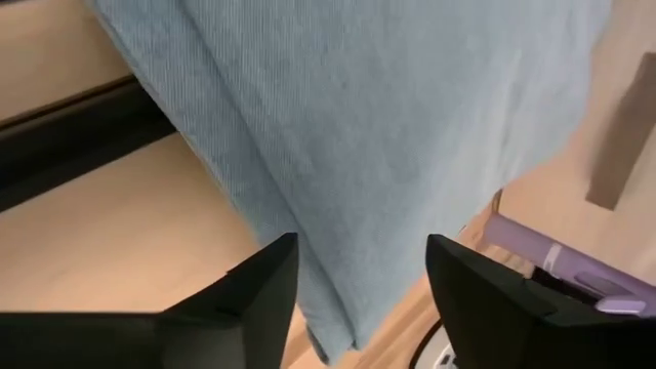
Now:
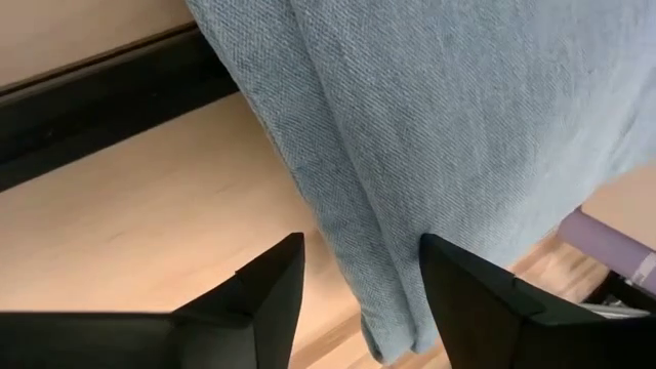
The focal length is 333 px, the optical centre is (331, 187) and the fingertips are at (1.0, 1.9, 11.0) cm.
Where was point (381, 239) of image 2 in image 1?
[310, 247]
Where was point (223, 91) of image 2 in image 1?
[161, 134]
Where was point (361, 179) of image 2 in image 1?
[287, 199]
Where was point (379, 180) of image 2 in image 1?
[302, 198]
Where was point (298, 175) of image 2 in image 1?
[236, 200]
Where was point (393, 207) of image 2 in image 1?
[316, 219]
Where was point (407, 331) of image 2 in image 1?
[345, 329]
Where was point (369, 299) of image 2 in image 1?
[307, 302]
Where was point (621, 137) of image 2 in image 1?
[503, 148]
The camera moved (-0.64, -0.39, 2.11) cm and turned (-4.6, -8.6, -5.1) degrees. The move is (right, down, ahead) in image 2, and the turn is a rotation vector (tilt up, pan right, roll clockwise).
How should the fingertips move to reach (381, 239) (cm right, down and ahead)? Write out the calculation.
Same point in image 1: (310, 247)
Lens distortion: small
Corrected for the turn = (310, 247) rotated by (4.6, 8.6, 5.1) degrees = (356, 220)
Shift in x = 356 - 381 = -25 px
Pixels from centre = 356 - 331 = 25 px
Depth = (focal length * move right - pixels from centre * move ahead) / shift = (333 * (-0.64) - 25 * 2.11) / (-25) = (-213.12 - 52.75) / (-25) = -265.87 / (-25) = 10.6 cm
Right of the camera = (x - centre x) * depth / focal length = (381 - 331) * 10.6 / 333 = 1.6 cm
Down from the camera = (y - centre y) * depth / focal length = (239 - 187) * 10.6 / 333 = 1.7 cm
From the fingertips = (right, down, depth) - fingertips = (1.6, 1.7, 10.6) - (1.0, 1.9, 11.0) = (0.6, -0.2, -0.4) cm
Between the fingers? yes
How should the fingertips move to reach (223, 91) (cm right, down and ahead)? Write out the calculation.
Same point in image 1: (161, 134)
Lens distortion: small
Corrected for the turn = (161, 134) rotated by (4.6, 8.6, 5.1) degrees = (224, 98)
Shift in y = 98 - 91 = 7 px, too small to triangulate
Estimated depth ~ 10.2 cm
Right of the camera = (x - centre x) * depth / focal length = (223 - 331) * 10.2 / 333 = -3.3 cm
Down from the camera = (y - centre y) * depth / focal length = (91 - 187) * 10.2 / 333 = -2.9 cm
From the fingertips = (right, down, depth) - fingertips = (-3.3, -2.9, 10.2) - (1.0, 1.9, 11.0) = (-4.3, -4.8, -0.8) cm
Between the fingers? no
